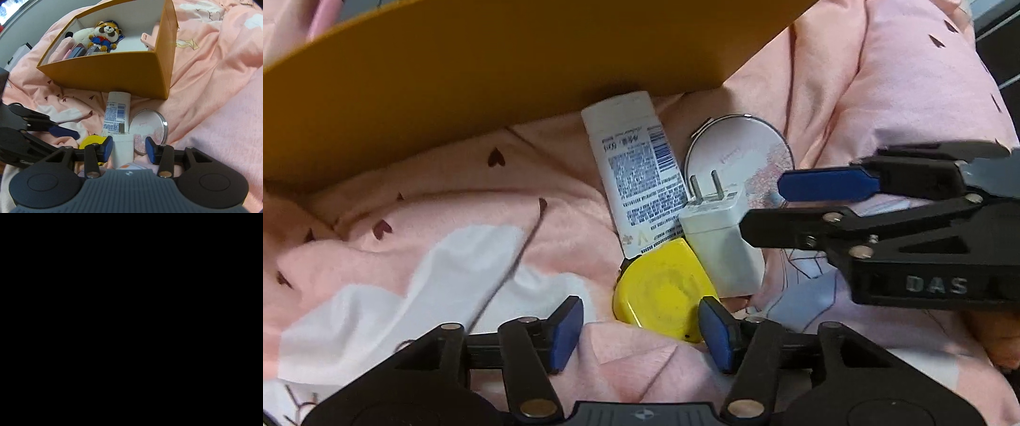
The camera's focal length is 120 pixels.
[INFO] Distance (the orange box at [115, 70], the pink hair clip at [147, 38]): 11.0 cm
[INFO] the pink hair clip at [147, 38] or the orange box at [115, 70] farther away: the pink hair clip
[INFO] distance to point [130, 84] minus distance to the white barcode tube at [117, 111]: -3.4 cm
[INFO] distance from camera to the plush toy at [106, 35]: 27.1 cm
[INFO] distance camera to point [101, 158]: 9.1 cm
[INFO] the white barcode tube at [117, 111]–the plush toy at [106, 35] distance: 20.7 cm
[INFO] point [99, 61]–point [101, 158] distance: 11.8 cm
